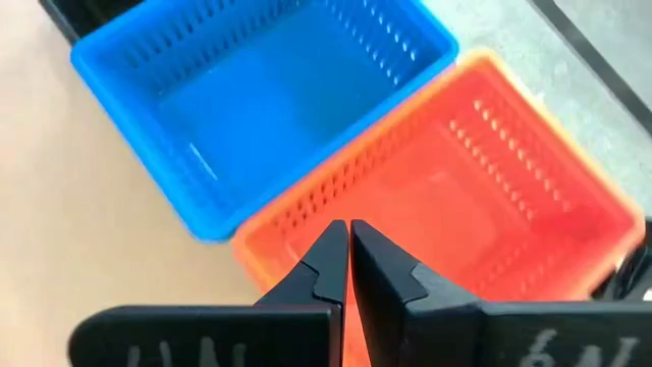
[INFO] true distance the spot at pixel column 22, row 85 to the spot at pixel column 397, row 212: 12.5 inches
[INFO] orange-red basket in view: 1
[INFO] distance from the spot at pixel column 32, row 141 to the spot at pixel column 345, row 87: 10.0 inches
